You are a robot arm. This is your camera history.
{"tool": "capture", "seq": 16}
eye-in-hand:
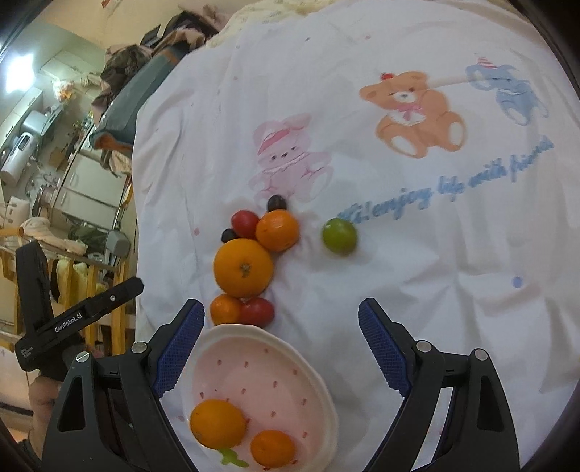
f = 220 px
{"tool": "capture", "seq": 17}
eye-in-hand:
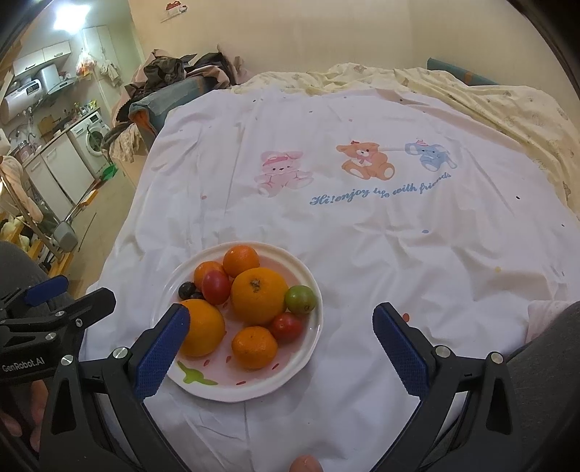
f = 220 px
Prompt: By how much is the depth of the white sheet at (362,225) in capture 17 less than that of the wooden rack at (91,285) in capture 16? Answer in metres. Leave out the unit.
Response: 0.836

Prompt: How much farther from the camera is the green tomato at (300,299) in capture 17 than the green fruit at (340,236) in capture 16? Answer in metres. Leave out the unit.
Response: 0.029

